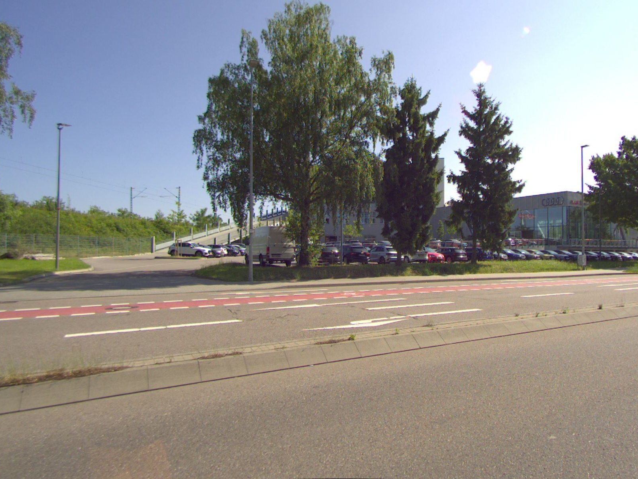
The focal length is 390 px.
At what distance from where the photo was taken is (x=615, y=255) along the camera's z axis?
149ft

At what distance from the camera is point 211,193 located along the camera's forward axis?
23.1 metres

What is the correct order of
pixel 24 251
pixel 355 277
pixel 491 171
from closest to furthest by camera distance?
pixel 355 277, pixel 491 171, pixel 24 251

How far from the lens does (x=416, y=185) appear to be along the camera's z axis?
78.5 ft

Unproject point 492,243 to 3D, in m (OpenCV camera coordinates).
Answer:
(13.09, 0.27, 28.90)

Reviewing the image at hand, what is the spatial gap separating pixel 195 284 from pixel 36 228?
36343 mm

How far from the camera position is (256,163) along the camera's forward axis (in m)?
21.4

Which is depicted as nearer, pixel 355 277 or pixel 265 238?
pixel 355 277

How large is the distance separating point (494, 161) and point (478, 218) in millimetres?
4336

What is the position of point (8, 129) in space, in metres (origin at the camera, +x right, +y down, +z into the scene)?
(-16.82, -5.76, 22.52)

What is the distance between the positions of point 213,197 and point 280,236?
468 cm

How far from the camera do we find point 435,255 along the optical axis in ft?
105

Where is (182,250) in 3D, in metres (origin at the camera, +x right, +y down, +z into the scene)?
(-14.71, 1.19, 43.47)

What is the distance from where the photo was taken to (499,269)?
89.3ft

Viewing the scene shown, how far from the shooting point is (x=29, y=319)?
854 cm

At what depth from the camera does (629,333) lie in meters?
6.32

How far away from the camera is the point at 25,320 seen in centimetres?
834

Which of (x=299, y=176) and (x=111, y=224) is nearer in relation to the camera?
(x=299, y=176)

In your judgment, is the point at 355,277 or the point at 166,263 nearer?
the point at 355,277

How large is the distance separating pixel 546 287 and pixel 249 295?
1086cm

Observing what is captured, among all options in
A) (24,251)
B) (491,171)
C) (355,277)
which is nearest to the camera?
(355,277)

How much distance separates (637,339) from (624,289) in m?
9.52

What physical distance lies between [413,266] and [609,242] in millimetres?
66357
